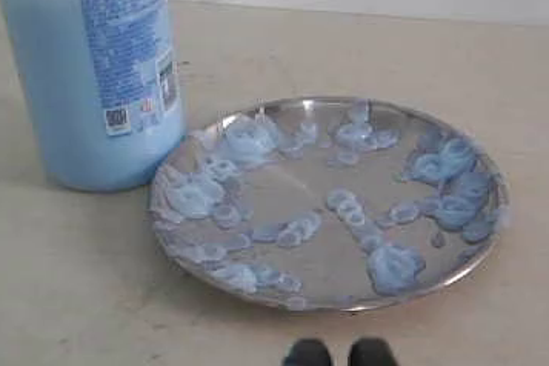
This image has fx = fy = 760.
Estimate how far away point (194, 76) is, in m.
0.58
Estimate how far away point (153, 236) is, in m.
0.42
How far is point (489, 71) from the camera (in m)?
0.59
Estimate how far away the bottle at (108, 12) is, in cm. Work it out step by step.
Real size: about 8.4 cm
Opposite edges: (7, 28), (168, 3)
Apparent size = sqrt((168 - 7)^2 + (28 - 3)^2) = 163 px
Depth = focal length * real size / apparent size = 760 * 8.4 / 163 = 39.2 cm
